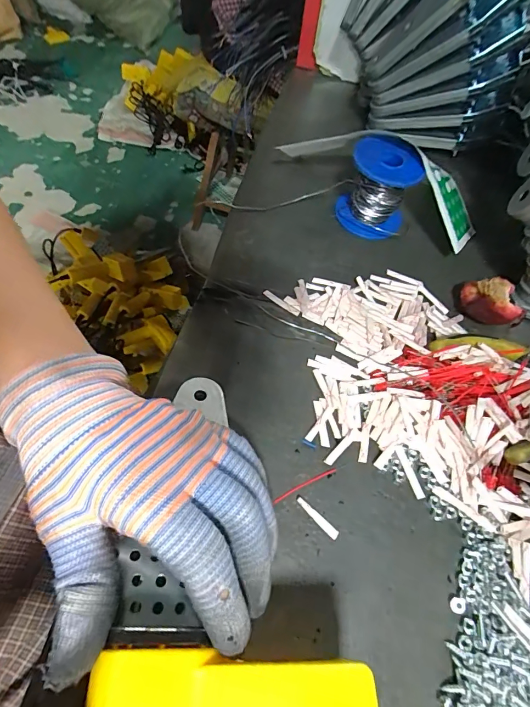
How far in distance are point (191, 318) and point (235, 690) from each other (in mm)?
219

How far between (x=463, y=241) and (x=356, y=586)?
0.30 m

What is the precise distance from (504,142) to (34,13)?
2.58 m

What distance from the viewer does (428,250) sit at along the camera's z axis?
350mm

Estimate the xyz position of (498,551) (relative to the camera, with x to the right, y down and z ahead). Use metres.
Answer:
(0.136, 0.116, 0.222)

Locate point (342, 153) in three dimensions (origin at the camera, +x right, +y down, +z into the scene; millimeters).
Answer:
(84, -216, 411)

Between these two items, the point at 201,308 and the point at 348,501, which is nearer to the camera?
the point at 348,501

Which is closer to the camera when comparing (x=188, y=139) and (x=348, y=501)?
(x=348, y=501)

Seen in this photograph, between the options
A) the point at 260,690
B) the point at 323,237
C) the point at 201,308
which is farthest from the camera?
the point at 323,237

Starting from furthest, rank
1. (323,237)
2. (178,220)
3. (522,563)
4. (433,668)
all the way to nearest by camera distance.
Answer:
(178,220) → (323,237) → (522,563) → (433,668)

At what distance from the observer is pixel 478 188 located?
0.45m

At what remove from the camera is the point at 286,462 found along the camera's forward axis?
0.24m

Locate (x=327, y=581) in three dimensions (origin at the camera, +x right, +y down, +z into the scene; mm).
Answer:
(35, 125, 210)

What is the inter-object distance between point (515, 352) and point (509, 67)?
0.30 m

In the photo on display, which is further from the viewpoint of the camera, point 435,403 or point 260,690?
point 435,403

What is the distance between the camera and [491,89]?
1.257ft

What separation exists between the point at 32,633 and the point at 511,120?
0.65 m

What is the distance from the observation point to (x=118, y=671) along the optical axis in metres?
0.15

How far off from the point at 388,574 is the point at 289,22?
2.015 ft

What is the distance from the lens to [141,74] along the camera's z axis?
1.70 metres

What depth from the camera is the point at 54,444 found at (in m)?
0.17

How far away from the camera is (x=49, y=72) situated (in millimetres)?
1843

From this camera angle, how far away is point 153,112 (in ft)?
5.23
